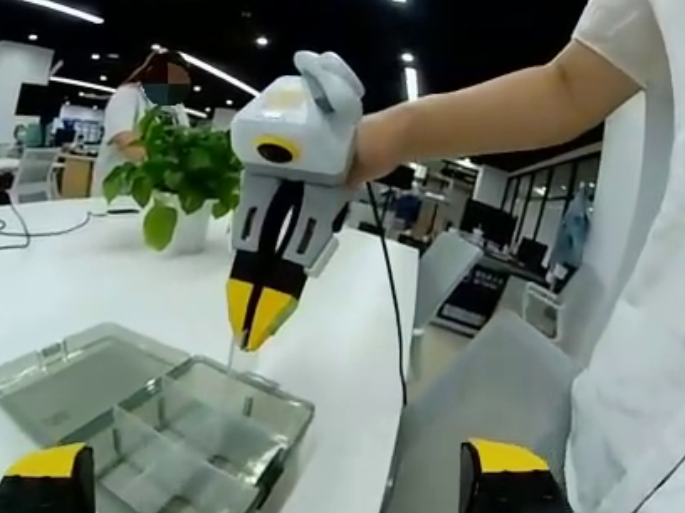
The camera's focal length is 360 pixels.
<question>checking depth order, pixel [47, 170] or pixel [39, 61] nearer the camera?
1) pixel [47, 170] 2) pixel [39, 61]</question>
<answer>1</answer>
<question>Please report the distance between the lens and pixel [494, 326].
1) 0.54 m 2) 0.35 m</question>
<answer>2</answer>
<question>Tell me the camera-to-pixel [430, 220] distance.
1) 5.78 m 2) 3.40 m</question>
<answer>1</answer>
